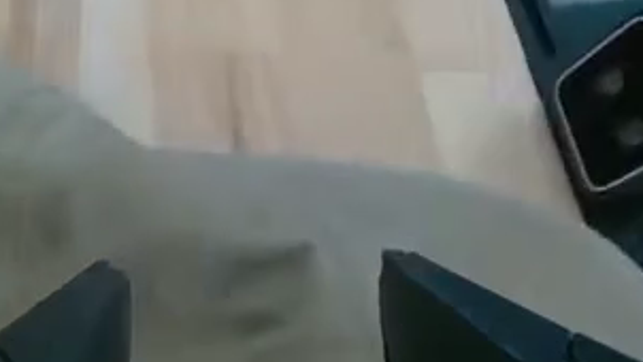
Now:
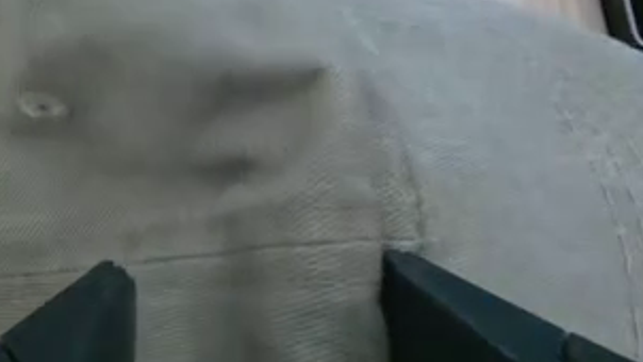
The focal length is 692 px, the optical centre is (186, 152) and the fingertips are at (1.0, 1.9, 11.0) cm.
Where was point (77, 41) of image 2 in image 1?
[132, 238]
